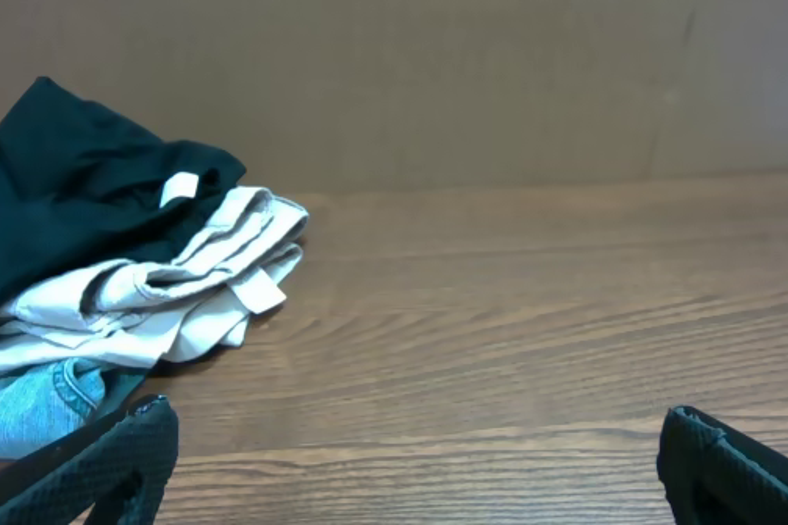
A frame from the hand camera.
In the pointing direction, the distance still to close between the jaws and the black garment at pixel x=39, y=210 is 10 inches.
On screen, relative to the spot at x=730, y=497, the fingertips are higher.
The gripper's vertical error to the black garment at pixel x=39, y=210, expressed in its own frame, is 2 inches down.
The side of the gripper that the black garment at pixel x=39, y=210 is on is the left.
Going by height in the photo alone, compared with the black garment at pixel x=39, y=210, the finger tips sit lower.
